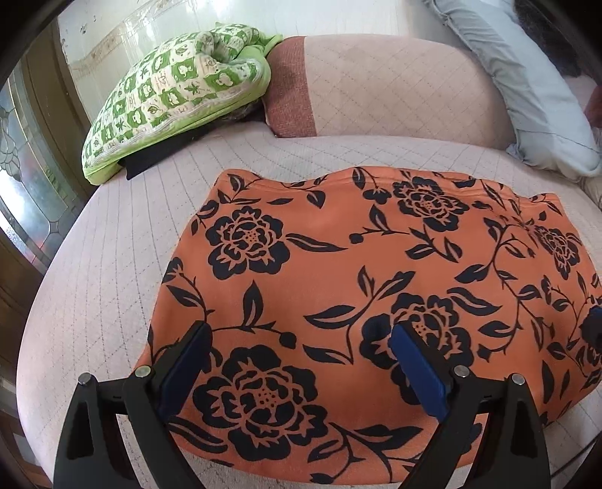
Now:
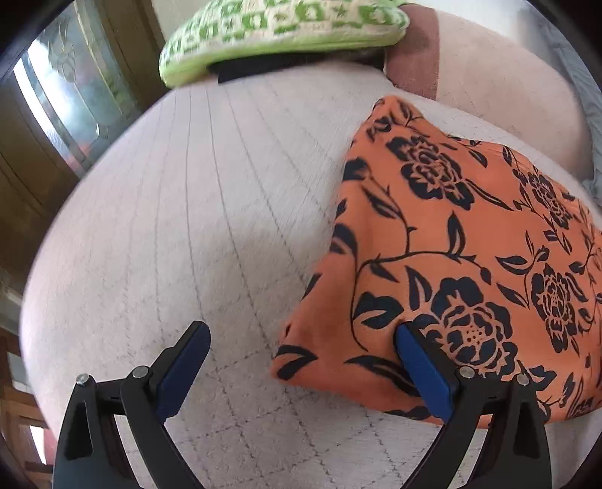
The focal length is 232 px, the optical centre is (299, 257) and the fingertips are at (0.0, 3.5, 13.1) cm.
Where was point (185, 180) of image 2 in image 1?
[99, 285]
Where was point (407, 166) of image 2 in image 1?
[216, 250]
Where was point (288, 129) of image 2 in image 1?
[162, 226]
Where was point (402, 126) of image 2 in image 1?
[228, 202]
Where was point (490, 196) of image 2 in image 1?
[315, 242]
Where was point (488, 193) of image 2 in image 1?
[314, 239]
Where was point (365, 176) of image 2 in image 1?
[176, 274]
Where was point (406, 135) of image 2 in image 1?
[228, 213]
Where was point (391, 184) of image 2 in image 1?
[197, 275]
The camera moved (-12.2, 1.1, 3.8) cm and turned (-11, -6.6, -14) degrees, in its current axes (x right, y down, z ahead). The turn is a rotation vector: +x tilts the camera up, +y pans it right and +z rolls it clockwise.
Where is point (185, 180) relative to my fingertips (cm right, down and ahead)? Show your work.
In image 1: (99, 285)
Lens distortion: too large to triangulate
Depth by eye: about 21.9 cm
Right of the camera: about -12.4 cm
Down from the camera: about -8.4 cm
From the fingertips = (right, down, depth) - fingertips = (-12.4, -8.4, 21.9) - (0.0, 3.5, 13.1) = (-12.4, -11.9, 8.8) cm
Is that point where the fingertips would close? no
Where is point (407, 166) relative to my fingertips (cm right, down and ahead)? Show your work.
In image 1: (216, 250)
Lens distortion: too large to triangulate
Depth by eye: about 15.3 cm
Right of the camera: about 8.2 cm
Down from the camera: about -6.9 cm
From the fingertips = (right, down, depth) - fingertips = (8.2, -6.9, 15.3) - (0.0, 3.5, 13.1) = (8.2, -10.4, 2.2) cm
Is that point where the fingertips would close? no
